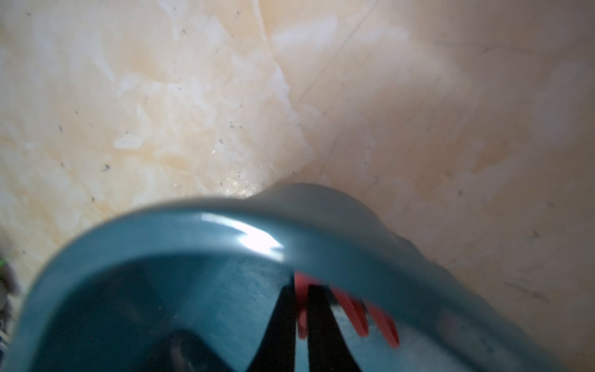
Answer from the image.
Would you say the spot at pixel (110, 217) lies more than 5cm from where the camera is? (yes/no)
Yes
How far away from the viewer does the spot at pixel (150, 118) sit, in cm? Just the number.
10.0
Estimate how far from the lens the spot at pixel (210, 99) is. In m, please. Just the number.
0.092
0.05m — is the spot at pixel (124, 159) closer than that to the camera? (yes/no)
No
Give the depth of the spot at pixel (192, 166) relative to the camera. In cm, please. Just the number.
10.0
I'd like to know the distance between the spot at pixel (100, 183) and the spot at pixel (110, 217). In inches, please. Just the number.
0.7
